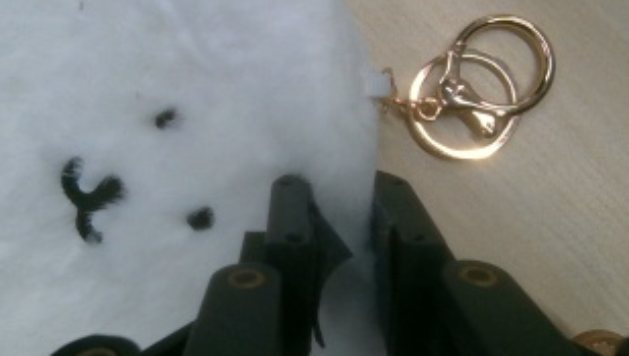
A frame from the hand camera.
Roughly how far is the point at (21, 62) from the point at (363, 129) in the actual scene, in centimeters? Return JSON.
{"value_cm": 8.6}
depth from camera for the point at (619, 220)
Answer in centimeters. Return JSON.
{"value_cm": 12.4}
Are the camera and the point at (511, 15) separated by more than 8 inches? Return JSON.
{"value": false}
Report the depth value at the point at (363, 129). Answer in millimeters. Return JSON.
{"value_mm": 96}
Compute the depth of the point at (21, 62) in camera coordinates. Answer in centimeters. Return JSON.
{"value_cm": 10.6}
